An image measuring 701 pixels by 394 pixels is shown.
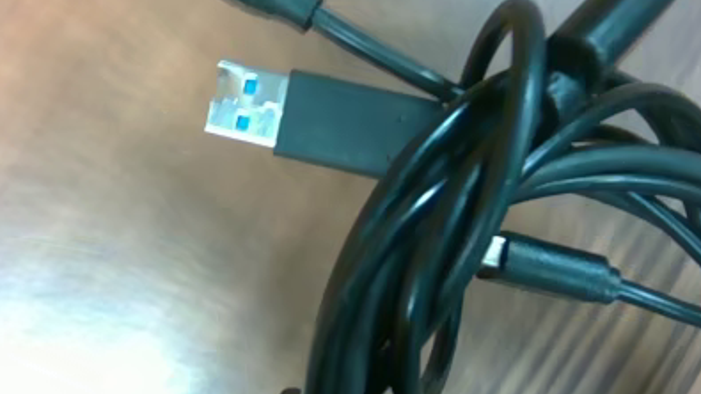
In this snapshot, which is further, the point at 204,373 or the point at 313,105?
the point at 204,373

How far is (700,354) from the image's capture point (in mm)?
142

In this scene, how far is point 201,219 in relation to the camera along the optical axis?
131mm

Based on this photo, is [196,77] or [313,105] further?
[196,77]

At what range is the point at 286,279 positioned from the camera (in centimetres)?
13.2

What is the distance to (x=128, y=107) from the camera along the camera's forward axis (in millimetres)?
129

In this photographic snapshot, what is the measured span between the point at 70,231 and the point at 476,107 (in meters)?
0.096

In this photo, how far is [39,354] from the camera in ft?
0.417

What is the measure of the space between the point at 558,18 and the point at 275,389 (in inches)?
4.33

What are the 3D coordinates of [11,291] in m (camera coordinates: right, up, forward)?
(-0.077, -0.022, 0.126)

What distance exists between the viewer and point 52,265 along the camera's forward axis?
127mm

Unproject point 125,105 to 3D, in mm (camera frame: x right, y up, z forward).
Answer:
(-51, 21, 129)

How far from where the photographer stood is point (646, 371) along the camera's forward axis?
141mm

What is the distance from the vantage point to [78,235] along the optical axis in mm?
128

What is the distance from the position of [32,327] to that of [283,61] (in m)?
0.083

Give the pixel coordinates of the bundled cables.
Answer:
[348, 119]
